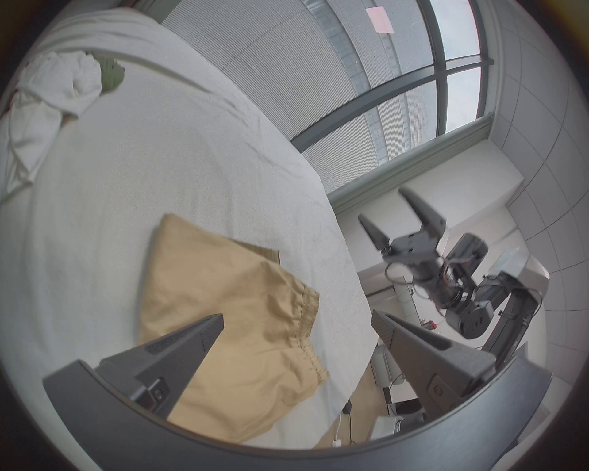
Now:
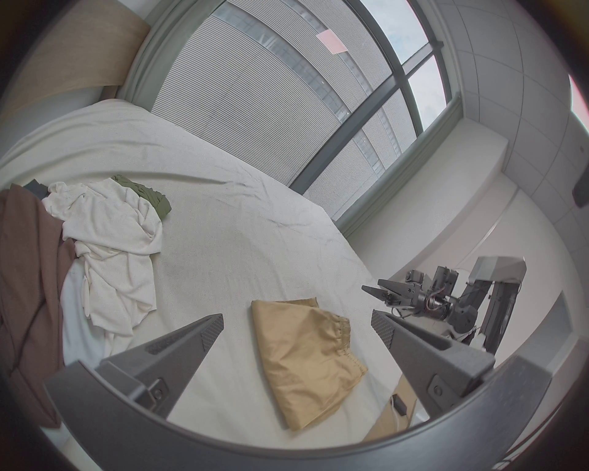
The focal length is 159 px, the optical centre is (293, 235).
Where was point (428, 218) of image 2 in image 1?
hidden
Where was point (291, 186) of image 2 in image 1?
[290, 140]
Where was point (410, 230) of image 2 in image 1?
[400, 227]
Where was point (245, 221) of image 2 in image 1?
[215, 132]
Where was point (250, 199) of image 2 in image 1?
[235, 120]
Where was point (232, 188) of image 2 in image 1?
[217, 102]
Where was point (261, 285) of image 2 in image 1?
[199, 203]
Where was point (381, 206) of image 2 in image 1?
[378, 195]
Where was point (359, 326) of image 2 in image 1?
[327, 309]
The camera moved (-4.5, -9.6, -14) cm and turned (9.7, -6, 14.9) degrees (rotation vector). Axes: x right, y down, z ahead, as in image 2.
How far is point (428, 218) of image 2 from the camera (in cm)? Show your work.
Match in image 1: hidden, so can't triangulate
Estimated depth ≈ 150.0 cm
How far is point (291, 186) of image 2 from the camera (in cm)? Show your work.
Match in image 1: (290, 140)
Lens distortion: too large to triangulate
Estimated depth ≈ 153.4 cm
